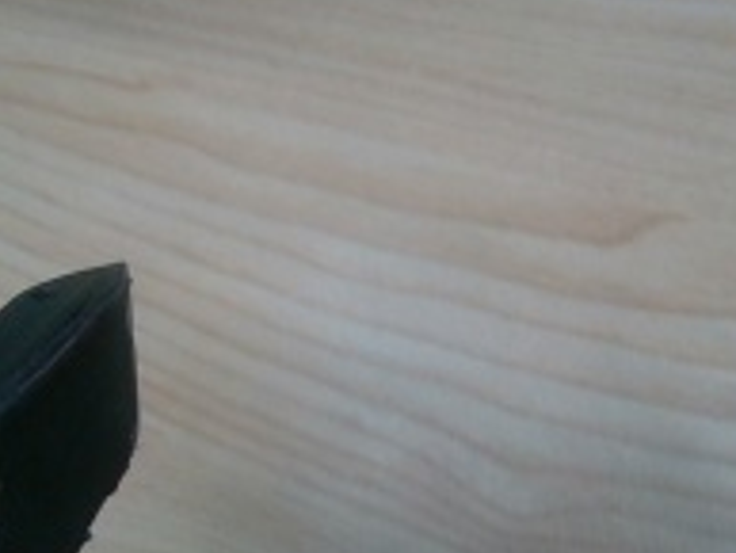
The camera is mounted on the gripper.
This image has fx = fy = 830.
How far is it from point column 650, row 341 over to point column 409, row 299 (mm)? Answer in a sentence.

They're about 47 mm apart.

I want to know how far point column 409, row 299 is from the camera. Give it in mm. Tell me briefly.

167 mm, roughly.

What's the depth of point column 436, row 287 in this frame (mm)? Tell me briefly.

Roughly 168 mm.

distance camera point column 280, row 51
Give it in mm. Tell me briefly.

Looks like 223 mm.

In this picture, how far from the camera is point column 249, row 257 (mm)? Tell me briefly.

Depth: 178 mm.

